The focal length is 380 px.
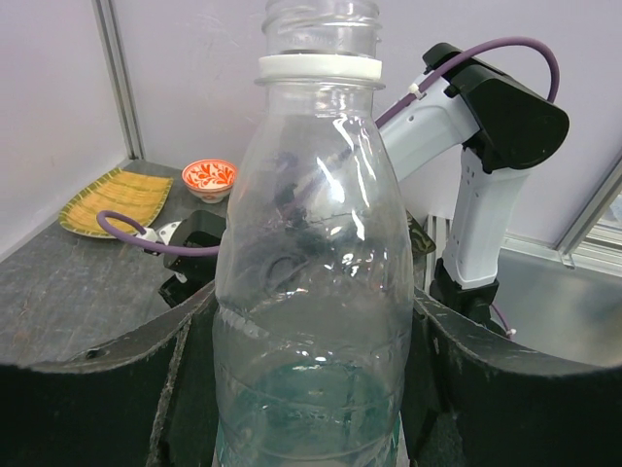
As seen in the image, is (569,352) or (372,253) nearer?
(372,253)

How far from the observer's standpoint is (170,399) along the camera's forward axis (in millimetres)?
83

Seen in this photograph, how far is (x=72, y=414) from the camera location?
0.051 m

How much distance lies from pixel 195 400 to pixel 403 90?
0.712m

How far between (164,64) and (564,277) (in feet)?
3.061

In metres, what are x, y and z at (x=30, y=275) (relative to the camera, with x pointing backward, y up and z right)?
(-0.619, -0.068, -0.471)

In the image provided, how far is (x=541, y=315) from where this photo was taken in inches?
26.70

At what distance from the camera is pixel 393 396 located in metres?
0.098

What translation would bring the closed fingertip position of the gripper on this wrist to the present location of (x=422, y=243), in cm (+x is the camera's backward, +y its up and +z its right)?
(-61.2, 0.1, 21.2)

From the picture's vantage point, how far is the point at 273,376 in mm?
88

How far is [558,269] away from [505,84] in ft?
2.021

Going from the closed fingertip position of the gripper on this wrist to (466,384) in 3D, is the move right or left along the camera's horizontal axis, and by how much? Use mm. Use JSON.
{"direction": "right", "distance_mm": 31}

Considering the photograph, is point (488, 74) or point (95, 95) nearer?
point (488, 74)

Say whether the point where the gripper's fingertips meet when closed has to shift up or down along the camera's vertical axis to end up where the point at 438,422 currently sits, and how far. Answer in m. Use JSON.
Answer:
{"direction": "down", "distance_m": 0.027}

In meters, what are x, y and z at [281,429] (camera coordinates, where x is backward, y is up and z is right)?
(-0.089, -0.046, -0.008)

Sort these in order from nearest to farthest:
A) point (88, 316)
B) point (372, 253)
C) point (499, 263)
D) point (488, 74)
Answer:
1. point (372, 253)
2. point (488, 74)
3. point (88, 316)
4. point (499, 263)

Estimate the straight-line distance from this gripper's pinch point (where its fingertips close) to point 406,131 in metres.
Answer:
0.236

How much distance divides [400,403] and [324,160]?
0.077m

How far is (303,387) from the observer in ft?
0.285

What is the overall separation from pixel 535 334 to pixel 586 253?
12.17 inches

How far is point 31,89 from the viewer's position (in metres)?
0.651

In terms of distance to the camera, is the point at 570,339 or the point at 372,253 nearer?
the point at 372,253

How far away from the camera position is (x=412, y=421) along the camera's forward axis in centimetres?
11.5

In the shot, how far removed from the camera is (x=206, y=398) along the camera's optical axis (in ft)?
0.357

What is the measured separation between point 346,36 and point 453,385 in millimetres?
80

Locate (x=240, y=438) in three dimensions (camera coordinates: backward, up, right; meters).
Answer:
(-0.095, -0.051, -0.019)

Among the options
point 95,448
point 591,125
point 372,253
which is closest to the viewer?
point 95,448
